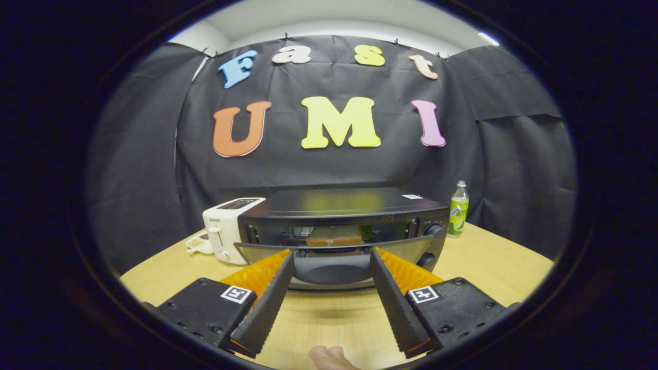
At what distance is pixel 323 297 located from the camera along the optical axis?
23.5cm

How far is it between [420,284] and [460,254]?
1.191 feet

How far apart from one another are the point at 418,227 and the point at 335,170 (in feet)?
1.583

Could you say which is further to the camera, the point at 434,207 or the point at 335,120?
the point at 335,120

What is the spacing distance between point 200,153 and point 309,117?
0.589 m

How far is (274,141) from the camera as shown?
65.0 centimetres

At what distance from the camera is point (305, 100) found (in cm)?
67.0

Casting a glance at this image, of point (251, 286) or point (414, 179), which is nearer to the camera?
point (251, 286)

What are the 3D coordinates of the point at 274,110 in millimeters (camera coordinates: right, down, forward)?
(-273, -413, 653)

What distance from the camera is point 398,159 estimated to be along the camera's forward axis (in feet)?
2.204

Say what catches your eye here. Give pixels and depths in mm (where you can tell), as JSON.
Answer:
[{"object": "black toaster oven", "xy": [344, 202], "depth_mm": 282}, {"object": "small dish", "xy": [198, 242]}, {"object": "white pop-up toaster", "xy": [226, 231], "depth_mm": 300}, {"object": "green bottle", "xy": [458, 209], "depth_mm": 368}, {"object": "wooden table", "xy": [493, 266]}]

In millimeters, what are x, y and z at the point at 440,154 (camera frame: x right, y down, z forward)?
(528, -187, 681)

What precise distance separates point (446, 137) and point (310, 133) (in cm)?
69.2

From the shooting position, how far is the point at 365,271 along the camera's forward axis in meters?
0.136

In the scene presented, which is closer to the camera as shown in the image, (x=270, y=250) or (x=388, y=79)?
(x=270, y=250)

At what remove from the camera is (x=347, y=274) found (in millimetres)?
134

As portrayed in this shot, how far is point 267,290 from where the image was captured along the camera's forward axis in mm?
76

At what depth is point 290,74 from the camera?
652 mm
